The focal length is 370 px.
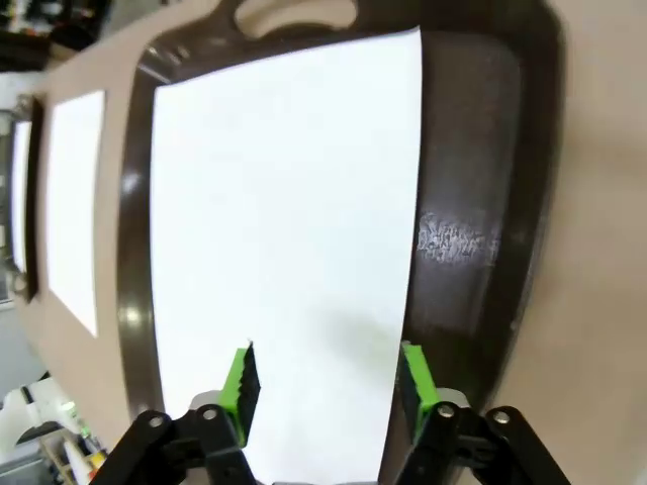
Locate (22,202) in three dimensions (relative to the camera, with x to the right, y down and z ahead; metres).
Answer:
(-0.621, -0.102, 0.560)

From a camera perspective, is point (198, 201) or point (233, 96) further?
point (198, 201)

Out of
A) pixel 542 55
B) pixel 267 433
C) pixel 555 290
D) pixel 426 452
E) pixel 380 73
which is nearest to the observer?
pixel 426 452

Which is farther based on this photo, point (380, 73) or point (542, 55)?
point (380, 73)

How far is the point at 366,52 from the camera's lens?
6.41 inches

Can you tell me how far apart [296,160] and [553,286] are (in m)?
0.14

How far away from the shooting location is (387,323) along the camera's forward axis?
0.18 meters

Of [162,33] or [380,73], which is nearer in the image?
[380,73]

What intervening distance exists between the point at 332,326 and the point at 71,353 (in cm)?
50.3

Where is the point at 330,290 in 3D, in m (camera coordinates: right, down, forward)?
(0.003, 0.020, 0.191)

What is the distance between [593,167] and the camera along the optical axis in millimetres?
124

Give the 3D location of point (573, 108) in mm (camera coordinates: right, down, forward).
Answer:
(108, -62, 123)

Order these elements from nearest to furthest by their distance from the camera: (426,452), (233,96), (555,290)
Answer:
(426,452), (555,290), (233,96)

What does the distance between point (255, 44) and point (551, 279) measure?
0.21 meters

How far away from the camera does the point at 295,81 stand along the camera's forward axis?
18.7 centimetres

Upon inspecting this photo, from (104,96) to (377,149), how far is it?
0.33 metres

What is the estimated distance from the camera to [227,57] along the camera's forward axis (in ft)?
0.69

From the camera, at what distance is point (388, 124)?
0.16 metres

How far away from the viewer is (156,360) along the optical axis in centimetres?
29.6

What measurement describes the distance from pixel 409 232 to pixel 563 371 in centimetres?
9.9

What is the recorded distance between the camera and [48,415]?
2.259 feet

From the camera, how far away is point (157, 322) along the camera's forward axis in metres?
0.28

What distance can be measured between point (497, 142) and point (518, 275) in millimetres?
57
